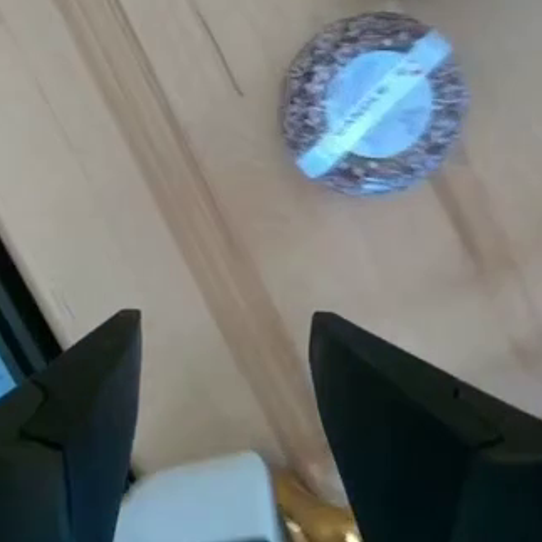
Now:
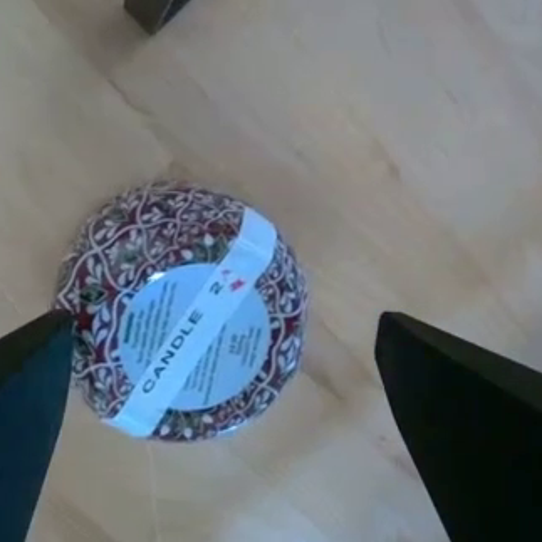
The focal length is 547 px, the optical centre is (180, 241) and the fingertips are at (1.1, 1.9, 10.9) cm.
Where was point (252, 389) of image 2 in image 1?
[410, 152]
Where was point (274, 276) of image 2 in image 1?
[443, 69]
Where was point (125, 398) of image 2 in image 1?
[322, 135]
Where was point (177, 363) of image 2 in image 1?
[362, 119]
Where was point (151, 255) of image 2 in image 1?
[363, 39]
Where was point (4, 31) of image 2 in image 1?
out of view
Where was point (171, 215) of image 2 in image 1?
[382, 19]
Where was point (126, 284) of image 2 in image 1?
[342, 55]
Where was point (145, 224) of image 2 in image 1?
[362, 21]
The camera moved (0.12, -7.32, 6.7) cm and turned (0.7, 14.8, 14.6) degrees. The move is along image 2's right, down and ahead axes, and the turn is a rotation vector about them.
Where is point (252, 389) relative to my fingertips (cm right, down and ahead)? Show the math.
Match in image 1: (410, 152)
Lens distortion: small
Corrected for the turn = (410, 152) rotated by (-0.7, -14.8, -14.6) degrees = (232, 130)
Shift in y = 130 − 389 = -259 px
Pixels from centre = 130 − 241 = -111 px
Depth = (focal length × move down − pixels from centre × move ahead) ÷ shift = (547 × (-7.32) − (-111) × 6.7) ÷ (-259) = (-4004.04 − (-743.7)) ÷ (-259) = -3260.34 ÷ (-259) = 12.6 cm
Right of the camera = (x − centre x) × depth ÷ focal length = (252 − 180) × 12.6 ÷ 547 = 1.7 cm
Down from the camera = (y − centre y) × depth ÷ focal length = (389 − 241) × 12.6 ÷ 547 = 3.4 cm
From the fingertips = (right, down, depth) − fingertips = (1.7, 3.4, 12.6) − (1.1, 1.9, 10.9) = (0.6, 1.5, 1.7) cm
If I closed now, would that point be between the fingertips? no
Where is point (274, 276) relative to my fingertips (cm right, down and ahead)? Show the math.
Match in image 1: (443, 69)
Lens distortion: small
Corrected for the turn = (443, 69) rotated by (-0.7, -14.8, -14.6) degrees = (240, 50)
Shift in y = 50 − 276 = -226 px
Pixels from centre = 50 − 241 = -191 px
Depth = (focal length × move down − pixels from centre × move ahead) ÷ shift = (547 × (-7.32) − (-191) × 6.7) ÷ (-226) = (-4004.04 − (-1279.7)) ÷ (-226) = -2724.34 ÷ (-226) = 12.1 cm
Right of the camera = (x − centre x) × depth ÷ focal length = (274 − 180) × 12.1 ÷ 547 = 2.1 cm
Down from the camera = (y − centre y) × depth ÷ focal length = (276 − 241) × 12.1 ÷ 547 = 0.8 cm
From the fingertips = (right, down, depth) − fingertips = (2.1, 0.8, 12.1) − (1.1, 1.9, 10.9) = (1.0, -1.1, 1.2) cm
If I closed now, would that point be between the fingertips? maybe
